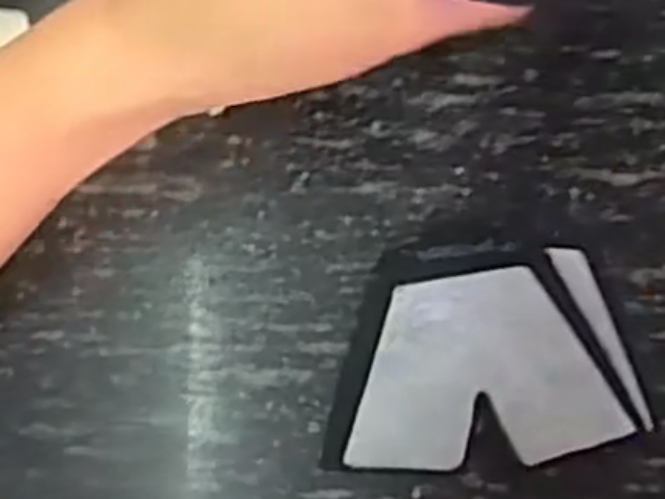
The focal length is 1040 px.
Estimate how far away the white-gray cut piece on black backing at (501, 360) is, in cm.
32.0
